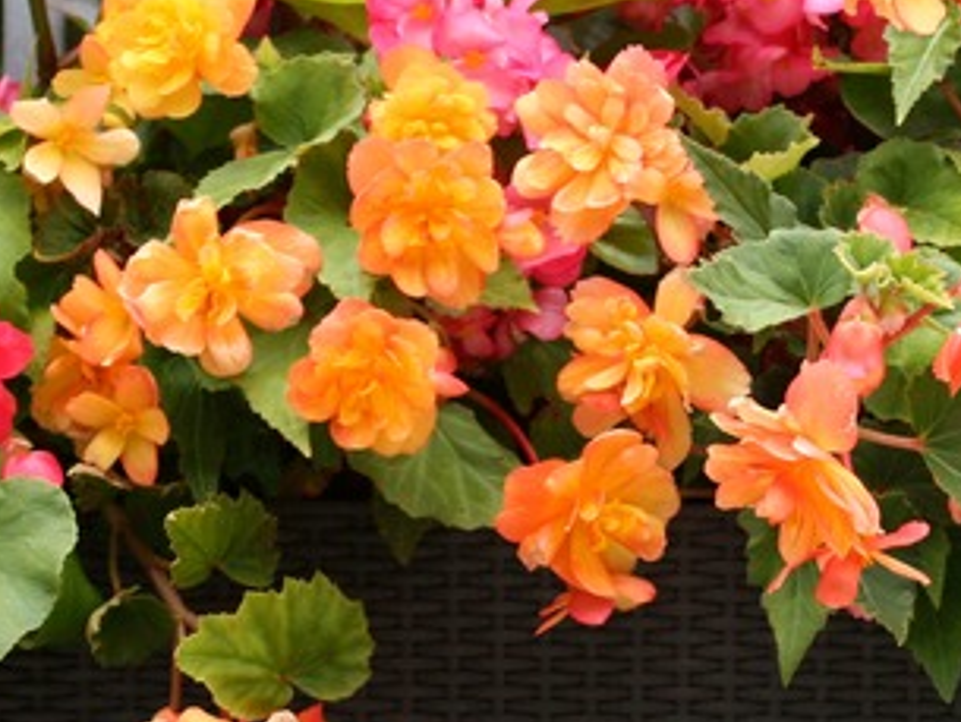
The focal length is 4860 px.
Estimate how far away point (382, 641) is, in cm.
165.5
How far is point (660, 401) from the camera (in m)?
1.567
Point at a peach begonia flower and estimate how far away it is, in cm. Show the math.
Pixel: (808, 483)
Endpoints: (751, 398), (861, 588)
Size in pixels = √((861 − 751)² + (588 − 398)²) = 220 px
True size ≈ 6.8 cm
Depth = focal length × true size ÷ size in pixels = 4860 × 6.8 ÷ 220 = 150.2 cm
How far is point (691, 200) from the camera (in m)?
1.602
